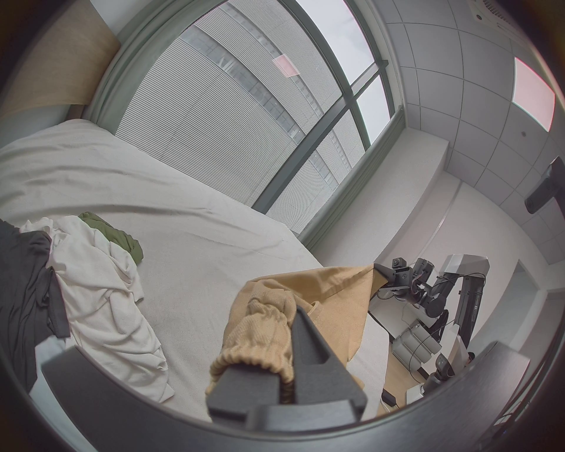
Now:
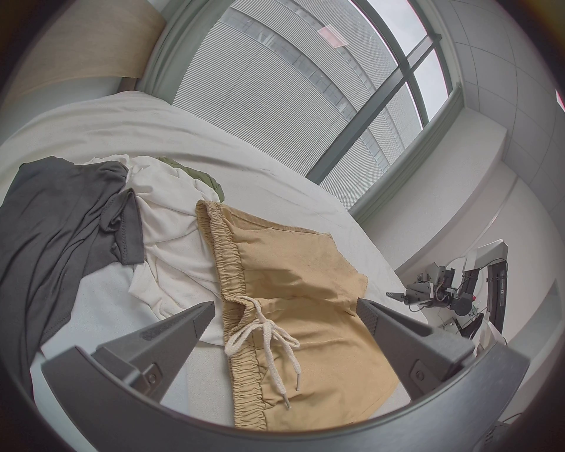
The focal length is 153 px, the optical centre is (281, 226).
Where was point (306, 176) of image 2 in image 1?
[253, 205]
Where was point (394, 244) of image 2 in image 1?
[346, 262]
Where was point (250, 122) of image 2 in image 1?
[193, 154]
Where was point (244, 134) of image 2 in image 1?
[187, 167]
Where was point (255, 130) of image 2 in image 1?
[198, 162]
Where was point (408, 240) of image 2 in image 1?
[359, 256]
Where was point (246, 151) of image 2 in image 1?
[183, 188]
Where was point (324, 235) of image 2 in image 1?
[260, 275]
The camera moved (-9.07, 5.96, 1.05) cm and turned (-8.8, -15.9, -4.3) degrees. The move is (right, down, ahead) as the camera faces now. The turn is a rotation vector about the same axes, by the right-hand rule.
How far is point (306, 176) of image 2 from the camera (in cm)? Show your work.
Match in image 1: (253, 205)
Lens distortion: small
Corrected for the turn = (253, 205) rotated by (8.8, 15.9, 4.3) degrees = (298, 180)
Shift in x = 298 - 306 = -8 px, too small to triangulate
Depth ≈ 150.7 cm
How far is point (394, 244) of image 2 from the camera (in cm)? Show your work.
Match in image 1: (346, 262)
Lens distortion: too large to triangulate
Depth ≈ 168.8 cm
